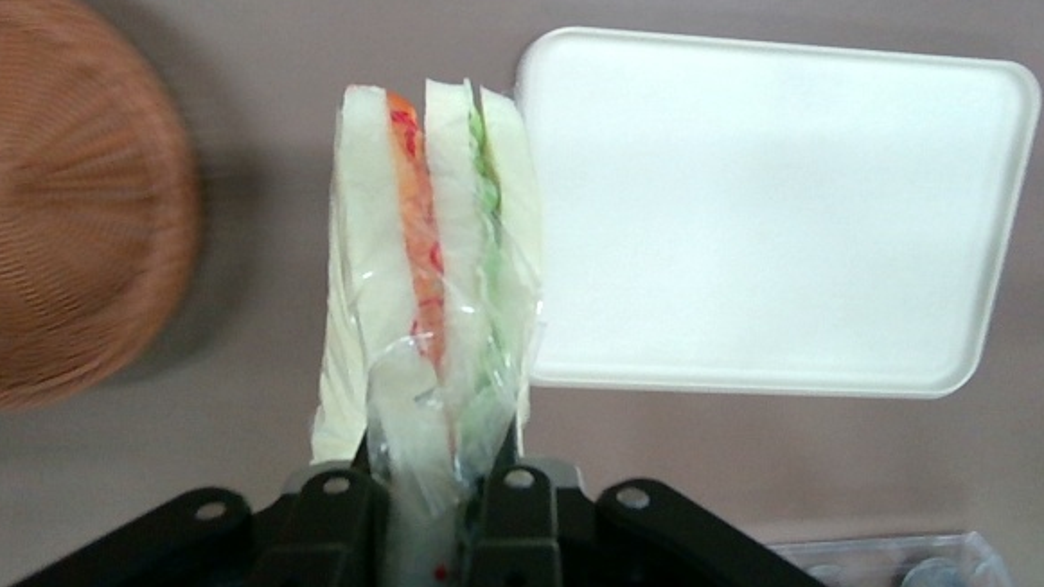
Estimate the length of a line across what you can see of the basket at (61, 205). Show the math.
Physical span ≈ 25.7 cm
Edges: (79, 2), (79, 390)
Span in the image = 390 − 2 = 388 px
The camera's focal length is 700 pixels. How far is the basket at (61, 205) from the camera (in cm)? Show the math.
Distance = focal length × physical span ÷ span in the image = 700 × 25.7 ÷ 388 = 46.4 cm
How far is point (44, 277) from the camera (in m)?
0.483
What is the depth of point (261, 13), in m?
0.475
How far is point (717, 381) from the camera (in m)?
0.547
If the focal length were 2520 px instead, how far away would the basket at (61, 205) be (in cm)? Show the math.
Distance = focal length × physical span ÷ span in the image = 2520 × 25.7 ÷ 388 = 166.9 cm
